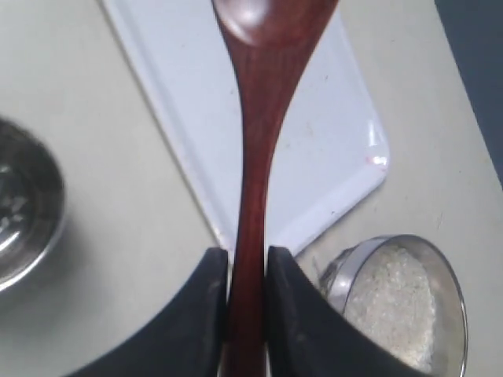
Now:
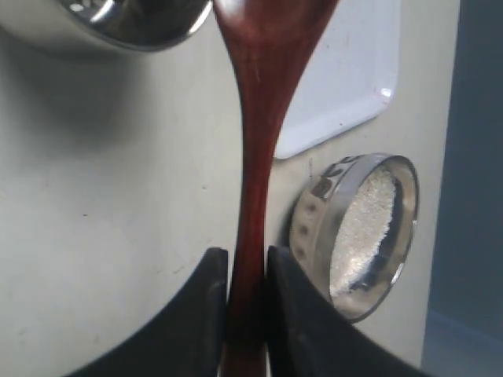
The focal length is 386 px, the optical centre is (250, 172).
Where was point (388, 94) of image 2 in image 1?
[384, 161]
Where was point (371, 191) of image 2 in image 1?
[392, 275]
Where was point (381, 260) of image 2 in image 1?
[439, 351]
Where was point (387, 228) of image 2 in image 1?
[434, 310]
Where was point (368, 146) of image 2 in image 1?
[385, 218]
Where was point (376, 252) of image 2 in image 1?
[431, 342]
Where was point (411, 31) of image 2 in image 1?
[390, 87]
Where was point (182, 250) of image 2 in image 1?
out of view
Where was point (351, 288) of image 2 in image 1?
out of view
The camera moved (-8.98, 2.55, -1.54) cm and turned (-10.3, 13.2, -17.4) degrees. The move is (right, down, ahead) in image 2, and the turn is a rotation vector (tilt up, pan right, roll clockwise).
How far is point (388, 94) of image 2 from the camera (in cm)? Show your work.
Match in image 1: (384, 161)
Lens distortion: small
Without the rotation = (384, 161) rotated by (10.3, -13.2, 17.4) degrees = (300, 120)
Disparity in x = 300 − 388 = -88 px
Pixels from centre = 300 − 250 = 50 px
Depth = (focal length × move right − pixels from centre × move ahead) ÷ disparity = (386 × (-8.98) − 50 × (-1.54)) ÷ (-88) = (-3466.28 − (-77)) ÷ (-88) = -3389.28 ÷ (-88) = 38.5 cm
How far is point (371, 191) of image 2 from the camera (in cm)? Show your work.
Match in image 1: (392, 275)
Lens distortion: small
Without the rotation = (392, 275) rotated by (10.3, -13.2, 17.4) degrees = (272, 223)
Disparity in x = 272 − 371 = -99 px
Pixels from centre = 272 − 250 = 22 px
Depth = (focal length × move right − pixels from centre × move ahead) ÷ disparity = (386 × (-8.98) − 22 × (-1.54)) ÷ (-99) = (-3466.28 − (-33.88)) ÷ (-99) = -3432.4 ÷ (-99) = 34.7 cm
